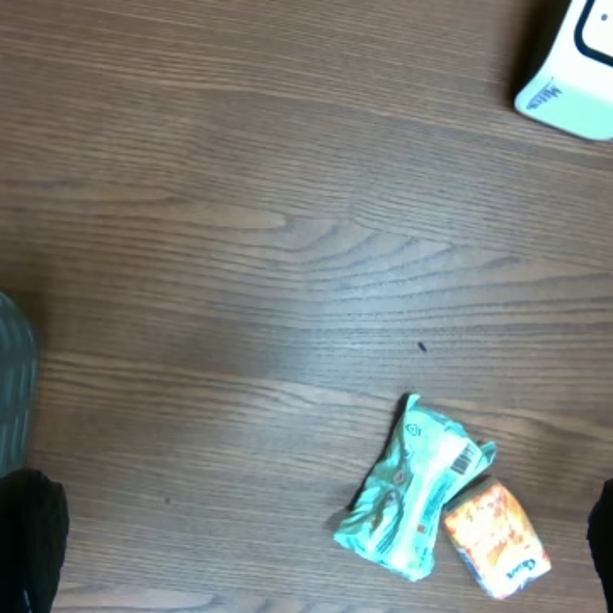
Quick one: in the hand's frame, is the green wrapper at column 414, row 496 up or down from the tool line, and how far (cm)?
down: 21.9 centimetres
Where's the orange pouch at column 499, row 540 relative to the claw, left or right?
right
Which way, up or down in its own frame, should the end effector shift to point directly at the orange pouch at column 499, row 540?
down
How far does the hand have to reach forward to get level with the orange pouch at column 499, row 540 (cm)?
21.6 centimetres
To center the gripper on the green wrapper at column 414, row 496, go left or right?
right
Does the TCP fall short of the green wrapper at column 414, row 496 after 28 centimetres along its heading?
no
